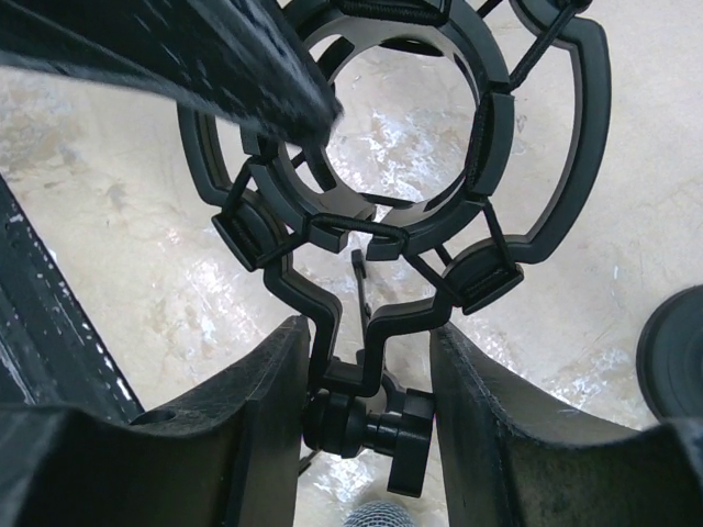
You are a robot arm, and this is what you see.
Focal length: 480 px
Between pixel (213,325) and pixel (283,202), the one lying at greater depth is pixel (213,325).
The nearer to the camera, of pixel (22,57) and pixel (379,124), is pixel (22,57).
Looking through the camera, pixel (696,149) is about 32.1 centimetres away.
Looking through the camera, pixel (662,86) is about 33.3 centimetres away.
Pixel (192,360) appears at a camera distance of 35.3 centimetres.
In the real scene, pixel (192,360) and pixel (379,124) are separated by 22.3 centimetres, point to point.
